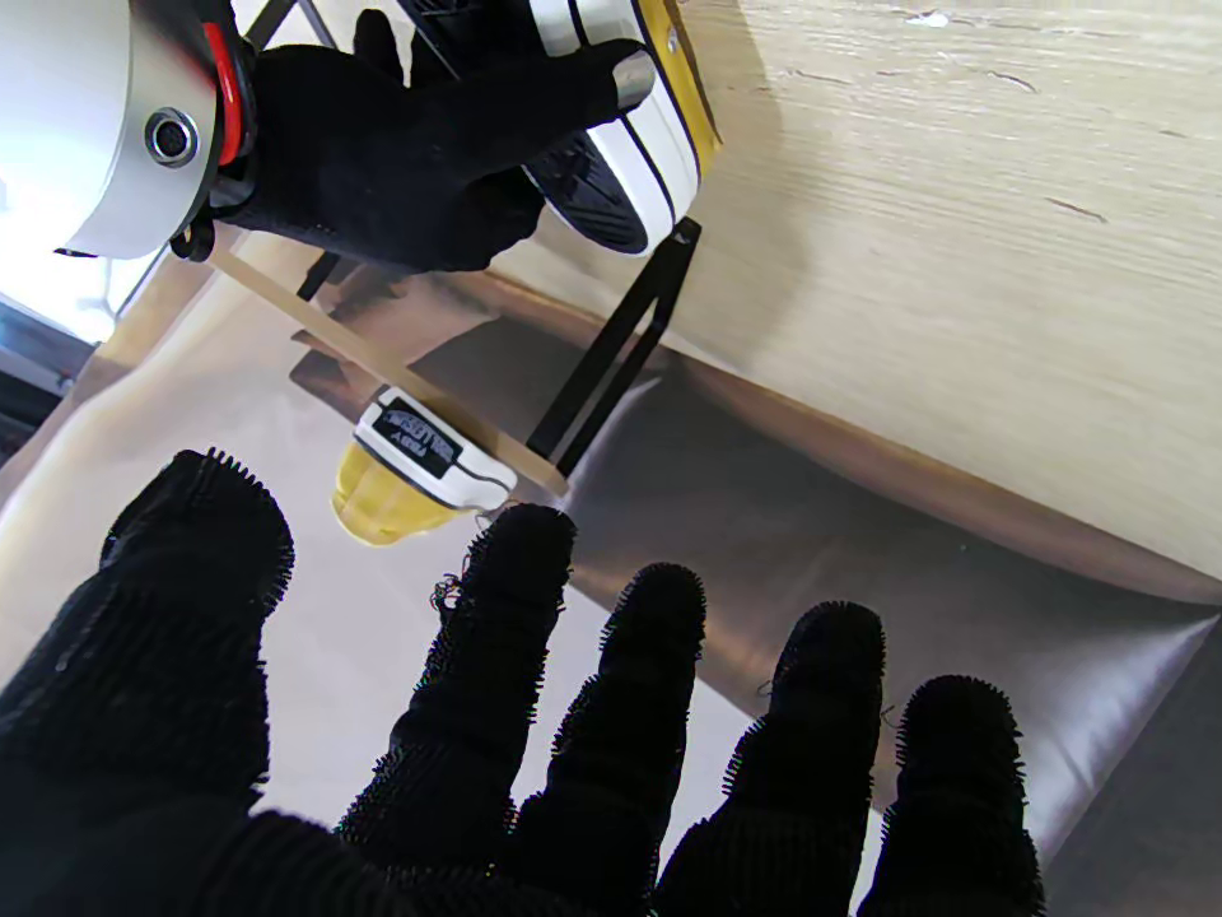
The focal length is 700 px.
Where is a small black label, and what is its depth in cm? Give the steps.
Position in the image: (402, 424)
Endpoints: (383, 411), (451, 465)
Size in pixels = √((451 - 383)² + (465 - 411)²) = 87 px
Real size ≈ 4.0 cm
Distance from the camera = focal length × real size / size in pixels = 700 × 4.0 / 87 = 32.2 cm
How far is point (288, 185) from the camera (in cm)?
20.9
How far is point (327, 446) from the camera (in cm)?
72.1
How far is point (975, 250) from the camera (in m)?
0.262
